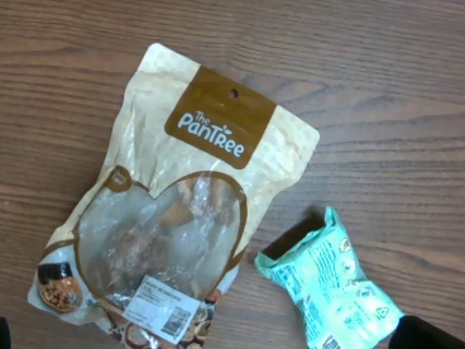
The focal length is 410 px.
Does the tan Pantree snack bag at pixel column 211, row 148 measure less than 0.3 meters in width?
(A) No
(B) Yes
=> B
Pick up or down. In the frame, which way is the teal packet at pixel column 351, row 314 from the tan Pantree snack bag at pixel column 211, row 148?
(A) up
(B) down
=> B
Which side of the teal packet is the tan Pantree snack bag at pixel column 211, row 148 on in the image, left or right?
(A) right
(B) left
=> B
